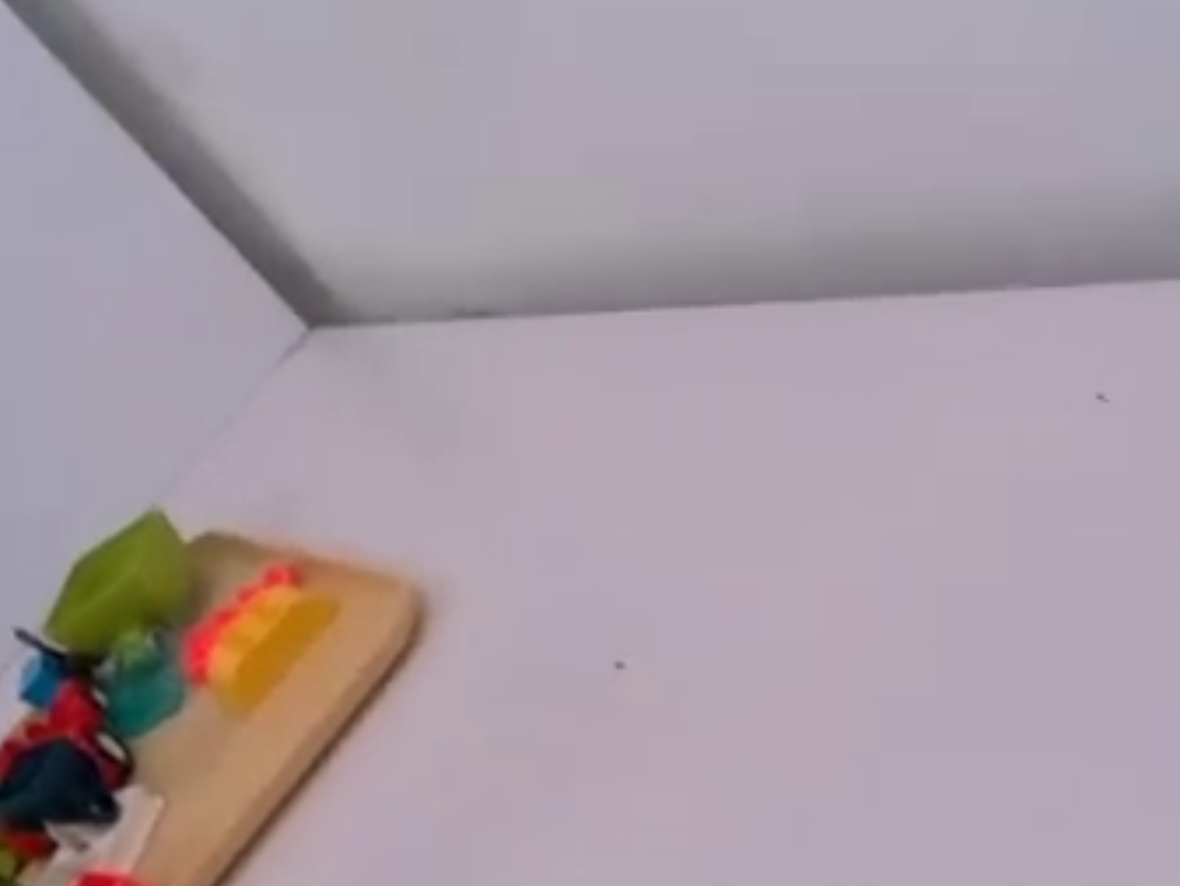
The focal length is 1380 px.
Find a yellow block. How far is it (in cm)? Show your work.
Position in the image: (264, 639)
Edges: (216, 690), (315, 591)
Size in pixels = √((315 - 216)² + (690 - 591)²) = 140 px
Actual size ≈ 5.9 cm
Depth = focal length · actual size / size in pixels = 1380 · 5.9 / 140 = 58.2 cm
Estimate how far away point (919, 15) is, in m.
0.438
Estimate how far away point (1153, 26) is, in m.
0.389
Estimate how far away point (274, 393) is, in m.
0.879
